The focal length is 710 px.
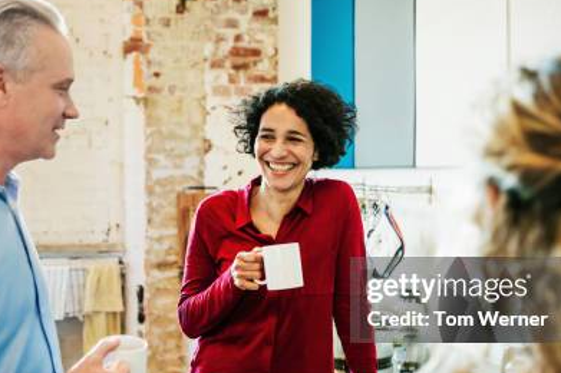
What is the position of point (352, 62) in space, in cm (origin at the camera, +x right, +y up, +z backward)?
(29, 50, -291)

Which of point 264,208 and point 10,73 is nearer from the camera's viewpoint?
point 10,73

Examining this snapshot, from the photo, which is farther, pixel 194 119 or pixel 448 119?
pixel 194 119

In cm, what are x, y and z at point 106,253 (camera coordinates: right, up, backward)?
(-96, -37, -392)

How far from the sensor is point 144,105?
12.6ft

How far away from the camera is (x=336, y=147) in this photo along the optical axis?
1.93 m

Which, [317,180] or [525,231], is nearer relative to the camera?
[525,231]

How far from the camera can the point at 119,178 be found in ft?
12.9

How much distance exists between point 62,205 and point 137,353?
2.75 m

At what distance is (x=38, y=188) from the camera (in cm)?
378

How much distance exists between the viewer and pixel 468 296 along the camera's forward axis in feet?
5.00

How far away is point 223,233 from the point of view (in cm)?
180

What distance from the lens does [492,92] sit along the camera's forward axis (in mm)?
709

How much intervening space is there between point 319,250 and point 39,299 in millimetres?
721

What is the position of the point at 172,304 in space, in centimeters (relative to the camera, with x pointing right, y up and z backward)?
(-59, -65, -389)

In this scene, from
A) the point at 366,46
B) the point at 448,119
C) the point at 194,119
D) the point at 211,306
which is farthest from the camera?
the point at 194,119

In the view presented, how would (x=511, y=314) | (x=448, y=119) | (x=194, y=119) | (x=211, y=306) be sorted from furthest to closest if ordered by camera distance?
(x=194, y=119) > (x=448, y=119) > (x=211, y=306) > (x=511, y=314)

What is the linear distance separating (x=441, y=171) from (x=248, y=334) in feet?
3.34

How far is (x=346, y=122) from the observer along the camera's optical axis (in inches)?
77.7

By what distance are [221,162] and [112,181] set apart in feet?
2.00

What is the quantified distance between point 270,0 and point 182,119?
843 mm

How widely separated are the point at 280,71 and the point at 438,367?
3269mm

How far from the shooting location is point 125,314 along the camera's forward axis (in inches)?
154
